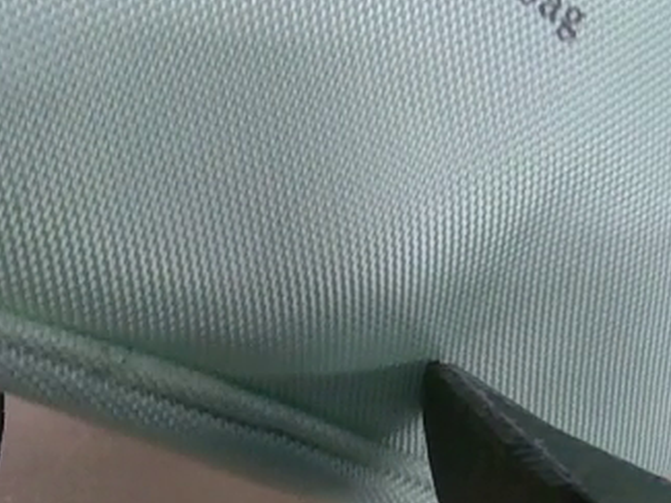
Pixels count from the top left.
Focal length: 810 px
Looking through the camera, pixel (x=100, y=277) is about 11.3 cm away.
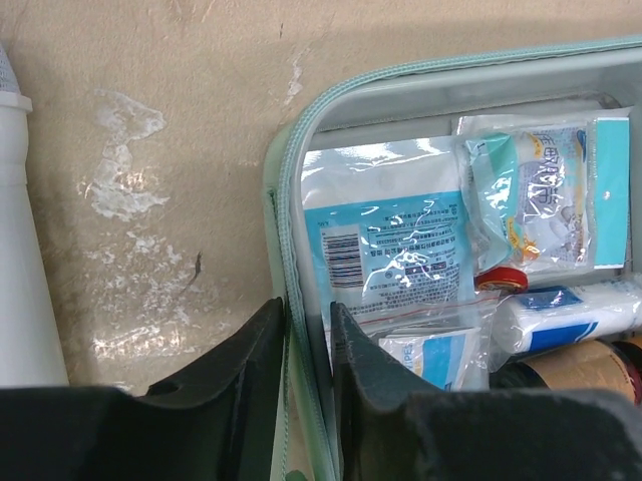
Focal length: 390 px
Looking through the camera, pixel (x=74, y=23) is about 17.0 cm away.
